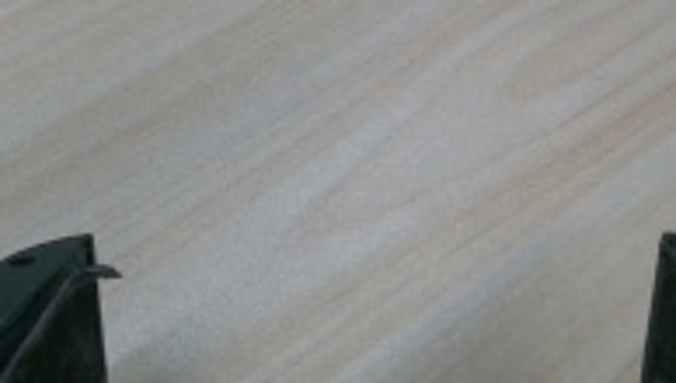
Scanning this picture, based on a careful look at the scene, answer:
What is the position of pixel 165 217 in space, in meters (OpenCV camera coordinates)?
(-0.029, 0.004, 0.125)

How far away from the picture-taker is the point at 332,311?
121mm

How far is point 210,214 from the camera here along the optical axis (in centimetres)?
12.7

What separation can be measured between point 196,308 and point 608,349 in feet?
0.22

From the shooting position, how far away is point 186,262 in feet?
0.40

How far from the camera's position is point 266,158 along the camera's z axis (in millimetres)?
133

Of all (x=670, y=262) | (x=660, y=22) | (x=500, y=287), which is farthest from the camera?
(x=660, y=22)

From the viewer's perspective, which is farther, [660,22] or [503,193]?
[660,22]

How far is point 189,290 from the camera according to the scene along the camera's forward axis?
12.0 cm

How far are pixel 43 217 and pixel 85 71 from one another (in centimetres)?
3.0

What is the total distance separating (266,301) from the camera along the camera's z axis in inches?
4.74

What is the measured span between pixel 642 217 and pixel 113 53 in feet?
0.33

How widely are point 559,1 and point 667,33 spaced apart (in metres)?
0.02

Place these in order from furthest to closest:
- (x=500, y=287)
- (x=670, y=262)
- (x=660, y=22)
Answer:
(x=660, y=22) → (x=500, y=287) → (x=670, y=262)

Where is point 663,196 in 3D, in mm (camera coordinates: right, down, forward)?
(59, 1, 139)

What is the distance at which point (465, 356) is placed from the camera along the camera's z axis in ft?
0.39

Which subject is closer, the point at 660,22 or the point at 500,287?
the point at 500,287

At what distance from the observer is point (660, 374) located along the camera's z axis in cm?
9.2

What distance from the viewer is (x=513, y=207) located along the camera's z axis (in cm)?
13.5

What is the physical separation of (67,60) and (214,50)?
2.7 cm

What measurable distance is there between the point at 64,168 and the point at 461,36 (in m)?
0.08

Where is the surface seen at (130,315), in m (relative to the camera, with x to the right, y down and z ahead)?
(-0.032, 0.019, 0.117)
